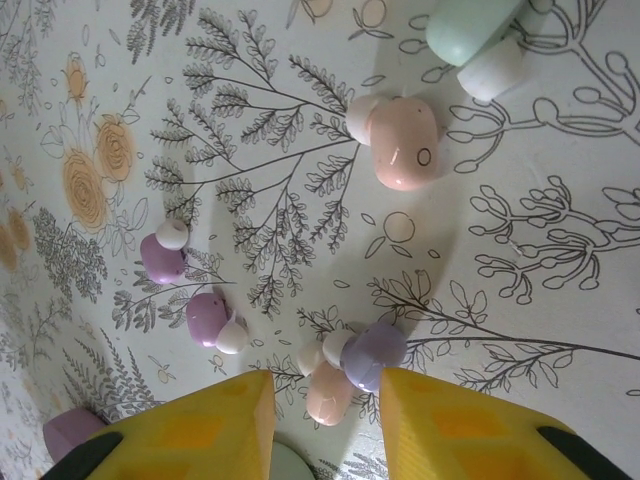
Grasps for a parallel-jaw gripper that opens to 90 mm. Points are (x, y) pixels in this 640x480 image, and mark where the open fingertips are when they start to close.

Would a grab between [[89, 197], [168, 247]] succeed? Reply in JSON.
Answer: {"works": false, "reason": "finger_hits_object"}

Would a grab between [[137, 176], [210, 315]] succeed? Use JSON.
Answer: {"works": false, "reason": "blocked"}

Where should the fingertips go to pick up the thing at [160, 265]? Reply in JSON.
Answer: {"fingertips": [[144, 232], [203, 264]]}

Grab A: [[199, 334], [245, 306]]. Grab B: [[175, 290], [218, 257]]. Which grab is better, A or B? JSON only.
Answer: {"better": "A", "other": "slips"}

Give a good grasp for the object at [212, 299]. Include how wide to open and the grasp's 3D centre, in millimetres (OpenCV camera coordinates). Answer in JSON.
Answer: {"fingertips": [[183, 334], [260, 291]], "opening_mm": 59, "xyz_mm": [-43, 31, 158]}

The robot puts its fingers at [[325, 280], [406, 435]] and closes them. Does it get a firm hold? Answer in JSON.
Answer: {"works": true}

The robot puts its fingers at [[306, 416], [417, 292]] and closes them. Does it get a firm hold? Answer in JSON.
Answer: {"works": true}

